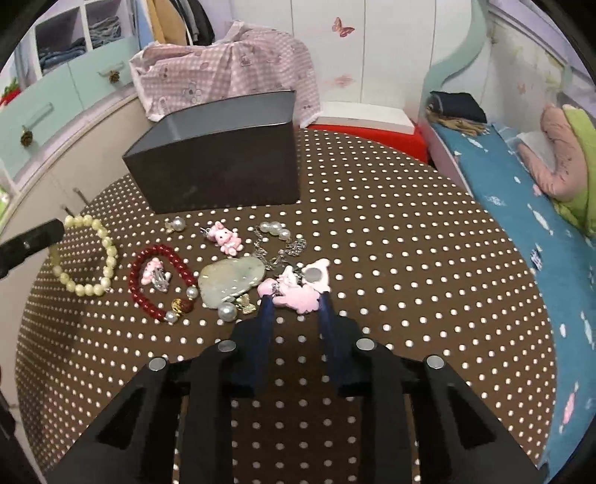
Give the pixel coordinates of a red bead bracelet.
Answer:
[140,298]

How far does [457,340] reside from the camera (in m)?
0.103

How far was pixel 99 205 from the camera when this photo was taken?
22.3 centimetres

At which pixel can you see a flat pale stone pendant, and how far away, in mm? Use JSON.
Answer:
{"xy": [231, 279], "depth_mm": 134}

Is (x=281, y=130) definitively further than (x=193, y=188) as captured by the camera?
No

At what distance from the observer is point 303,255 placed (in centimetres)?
15.0

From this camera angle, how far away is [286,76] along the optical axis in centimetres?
77.5

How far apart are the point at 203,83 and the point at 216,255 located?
0.702 metres

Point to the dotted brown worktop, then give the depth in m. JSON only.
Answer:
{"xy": [410, 261], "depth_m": 0.140}

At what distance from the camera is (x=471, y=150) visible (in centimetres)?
75.5

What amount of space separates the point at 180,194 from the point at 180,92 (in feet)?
2.372

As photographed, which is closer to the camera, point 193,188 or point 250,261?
point 250,261

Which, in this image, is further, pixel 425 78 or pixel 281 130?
pixel 425 78

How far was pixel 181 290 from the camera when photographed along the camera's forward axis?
141 millimetres

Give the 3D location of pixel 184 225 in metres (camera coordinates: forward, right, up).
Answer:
(0.173, -0.089, 0.019)

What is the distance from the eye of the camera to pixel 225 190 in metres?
0.171

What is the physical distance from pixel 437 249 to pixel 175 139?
7.97 inches

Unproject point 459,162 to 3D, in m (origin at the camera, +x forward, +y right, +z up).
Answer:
(0.715, 0.681, 0.353)

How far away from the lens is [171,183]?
0.164m

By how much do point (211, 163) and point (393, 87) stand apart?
1.419 m
